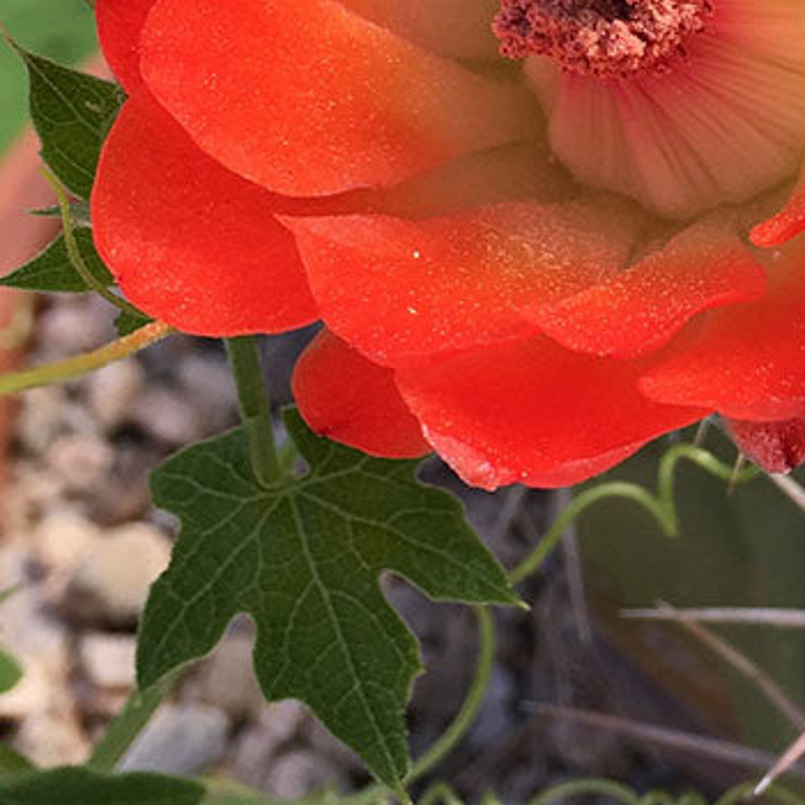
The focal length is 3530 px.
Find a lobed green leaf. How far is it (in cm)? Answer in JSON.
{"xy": [313, 576], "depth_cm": 25.2}
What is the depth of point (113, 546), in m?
0.357
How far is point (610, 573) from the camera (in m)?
0.313
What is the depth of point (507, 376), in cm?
22.1
